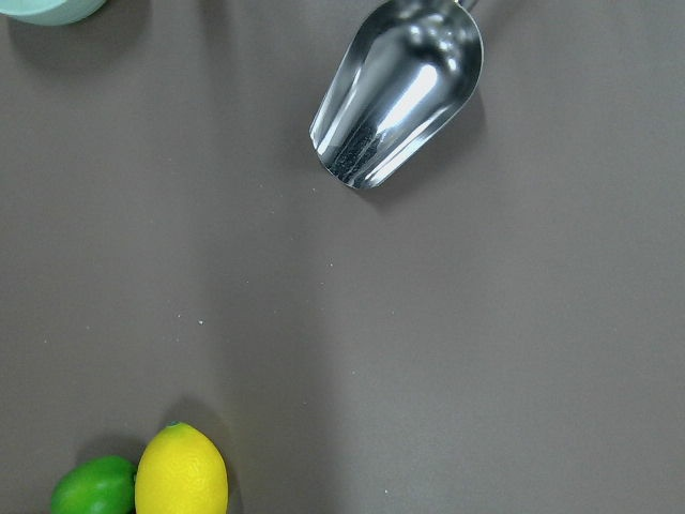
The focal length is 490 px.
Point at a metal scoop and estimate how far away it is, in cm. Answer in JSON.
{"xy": [399, 96], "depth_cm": 37.6}
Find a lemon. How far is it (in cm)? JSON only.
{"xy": [182, 469], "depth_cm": 35.4}
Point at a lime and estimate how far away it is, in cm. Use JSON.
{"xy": [94, 488], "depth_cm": 36.9}
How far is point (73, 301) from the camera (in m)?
0.43
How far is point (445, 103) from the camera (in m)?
0.37
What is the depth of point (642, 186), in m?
0.38
